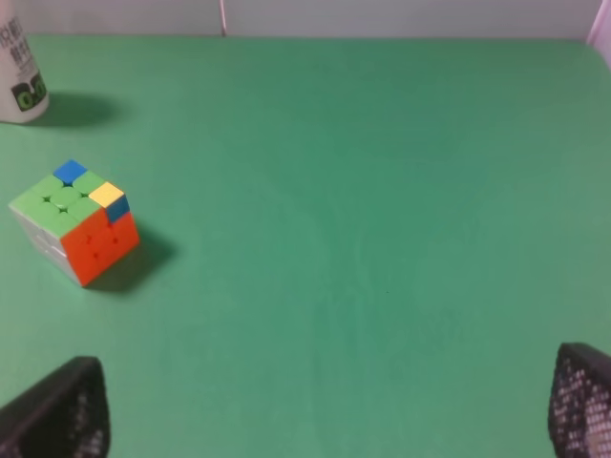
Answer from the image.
Determine whether the spot at (151, 349) or the spot at (279, 49) is closer to the camera.
Answer: The spot at (151, 349).
Determine whether the spot at (453, 135) or the spot at (475, 239) is closer to the camera.
Answer: The spot at (475, 239).
Determine whether the spot at (126, 393) or the spot at (570, 219) is closer to the camera.
Answer: The spot at (126, 393).
Tell me the distance from the viewpoint to the spot at (434, 360). I need it in cm.
Answer: 39.5 centimetres.
From the spot at (453, 135), how far is the spot at (279, 49)? I need it in cm.
Answer: 21.8 centimetres.
Estimate, in the real 3D scene, the distance from the spot at (151, 349) to the spot at (434, 360). I need it in cm.
Answer: 19.2 centimetres.
